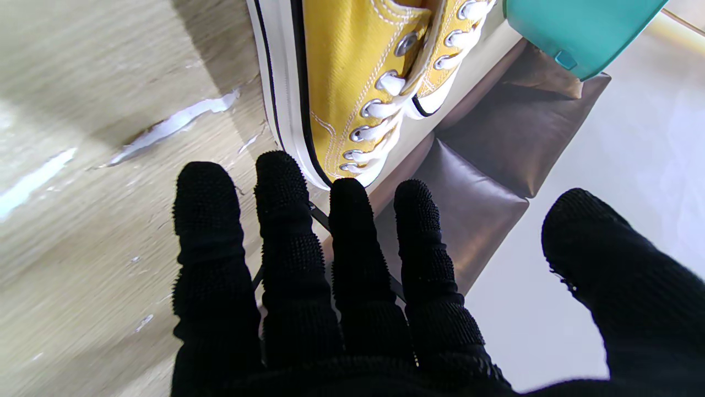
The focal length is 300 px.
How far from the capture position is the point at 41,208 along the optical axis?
0.104 m

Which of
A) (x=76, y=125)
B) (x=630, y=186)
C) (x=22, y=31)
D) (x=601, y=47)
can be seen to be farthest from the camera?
(x=630, y=186)

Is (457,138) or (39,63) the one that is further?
(457,138)

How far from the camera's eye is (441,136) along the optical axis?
0.560 meters

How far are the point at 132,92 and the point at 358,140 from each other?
0.096m

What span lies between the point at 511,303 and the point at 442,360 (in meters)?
0.425

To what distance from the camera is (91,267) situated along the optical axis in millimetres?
141

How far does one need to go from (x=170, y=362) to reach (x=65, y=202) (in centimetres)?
27.5

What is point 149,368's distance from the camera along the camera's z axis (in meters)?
0.275

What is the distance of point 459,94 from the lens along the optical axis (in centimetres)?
52.3

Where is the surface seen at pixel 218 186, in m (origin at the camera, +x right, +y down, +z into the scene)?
(-0.044, -0.003, 0.093)

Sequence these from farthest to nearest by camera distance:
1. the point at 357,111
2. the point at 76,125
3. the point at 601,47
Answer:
1. the point at 601,47
2. the point at 357,111
3. the point at 76,125

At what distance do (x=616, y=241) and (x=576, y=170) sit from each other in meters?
0.553

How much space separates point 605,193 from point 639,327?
57.0 cm

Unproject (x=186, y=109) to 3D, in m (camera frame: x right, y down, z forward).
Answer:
(-0.073, -0.036, 0.126)

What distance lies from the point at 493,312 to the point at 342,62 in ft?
1.500

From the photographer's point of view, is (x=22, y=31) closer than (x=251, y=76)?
Yes

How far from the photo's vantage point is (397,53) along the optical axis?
11.6 cm

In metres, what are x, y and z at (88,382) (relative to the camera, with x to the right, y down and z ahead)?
(-0.189, 0.130, 0.206)

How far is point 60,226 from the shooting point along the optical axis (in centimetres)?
11.5

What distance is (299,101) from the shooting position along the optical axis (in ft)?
0.427

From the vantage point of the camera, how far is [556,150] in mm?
540
